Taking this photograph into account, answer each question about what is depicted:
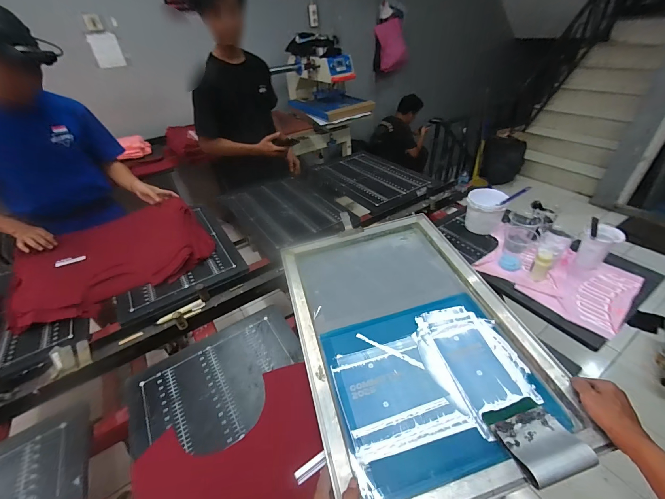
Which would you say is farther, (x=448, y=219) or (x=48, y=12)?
(x=48, y=12)

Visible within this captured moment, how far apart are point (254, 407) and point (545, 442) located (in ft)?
1.749

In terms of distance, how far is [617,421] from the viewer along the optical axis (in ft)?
1.439

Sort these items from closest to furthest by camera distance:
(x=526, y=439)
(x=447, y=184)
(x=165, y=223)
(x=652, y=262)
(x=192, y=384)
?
(x=526, y=439) → (x=192, y=384) → (x=165, y=223) → (x=447, y=184) → (x=652, y=262)

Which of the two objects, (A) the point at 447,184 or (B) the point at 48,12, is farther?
(B) the point at 48,12

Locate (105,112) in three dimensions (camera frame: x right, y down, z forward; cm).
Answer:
(-142.2, -85.9, 185.2)

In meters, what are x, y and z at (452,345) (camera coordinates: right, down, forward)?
(0.255, 0.204, 0.627)

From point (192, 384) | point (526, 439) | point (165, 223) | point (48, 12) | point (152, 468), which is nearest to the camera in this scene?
point (526, 439)

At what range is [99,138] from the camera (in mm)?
1173

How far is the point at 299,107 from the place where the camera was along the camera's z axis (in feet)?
7.252

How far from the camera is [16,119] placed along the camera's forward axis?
3.100 ft

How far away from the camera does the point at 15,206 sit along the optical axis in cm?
109.6

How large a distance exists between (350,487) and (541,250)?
0.786 meters

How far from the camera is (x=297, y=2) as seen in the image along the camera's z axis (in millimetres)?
2113

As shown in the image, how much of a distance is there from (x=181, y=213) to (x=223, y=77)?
0.609m

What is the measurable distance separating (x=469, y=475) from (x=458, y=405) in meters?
0.105

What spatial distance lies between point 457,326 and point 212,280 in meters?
0.720

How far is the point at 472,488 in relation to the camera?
1.434 ft

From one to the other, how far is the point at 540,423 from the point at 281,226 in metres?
0.992

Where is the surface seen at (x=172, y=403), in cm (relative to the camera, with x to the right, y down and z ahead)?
(-35.2, 34.0, 65.0)

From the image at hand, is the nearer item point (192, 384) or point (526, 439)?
point (526, 439)

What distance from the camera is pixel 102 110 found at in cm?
183.6

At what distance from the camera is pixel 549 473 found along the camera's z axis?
0.420 m
